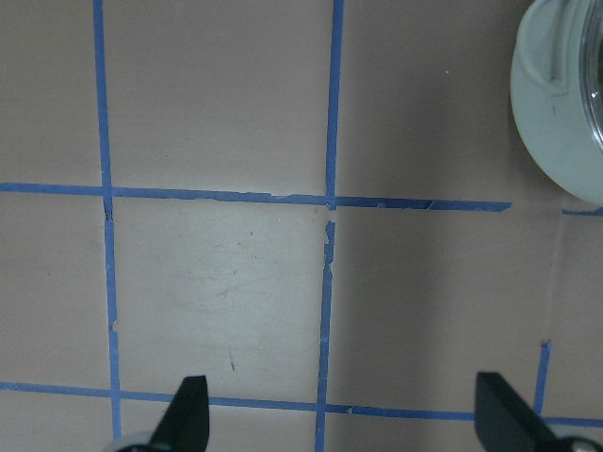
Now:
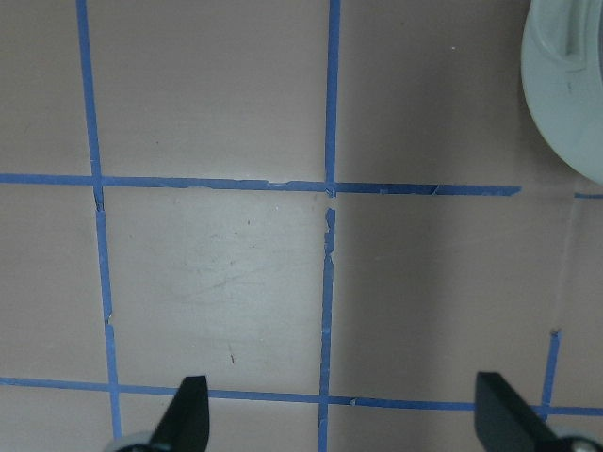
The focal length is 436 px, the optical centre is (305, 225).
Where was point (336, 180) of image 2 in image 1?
[336, 194]
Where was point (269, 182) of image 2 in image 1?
[272, 195]
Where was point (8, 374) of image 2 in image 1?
[11, 379]
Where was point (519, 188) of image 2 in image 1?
[510, 204]
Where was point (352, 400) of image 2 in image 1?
[349, 409]
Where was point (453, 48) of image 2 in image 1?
[447, 72]
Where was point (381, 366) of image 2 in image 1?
[377, 375]
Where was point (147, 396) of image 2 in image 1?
[148, 403]
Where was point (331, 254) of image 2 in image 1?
[330, 265]
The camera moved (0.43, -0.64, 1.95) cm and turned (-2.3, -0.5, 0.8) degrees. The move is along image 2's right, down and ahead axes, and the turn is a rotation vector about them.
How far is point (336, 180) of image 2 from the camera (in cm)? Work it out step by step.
In image 1: (336, 194)
Lens distortion: small
Corrected for the turn = (336, 194) rotated by (2.3, 0.5, -0.8) degrees = (339, 176)
Shift in y = 176 - 180 = -4 px, too small to triangulate
Depth by eye ≈ 43.1 cm
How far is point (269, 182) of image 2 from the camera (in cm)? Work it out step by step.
In image 1: (272, 195)
Lens distortion: small
Corrected for the turn = (272, 195) rotated by (2.3, 0.5, -0.8) degrees = (275, 178)
Shift in x = 275 - 269 = 6 px, too small to triangulate
Depth by eye ≈ 43.5 cm
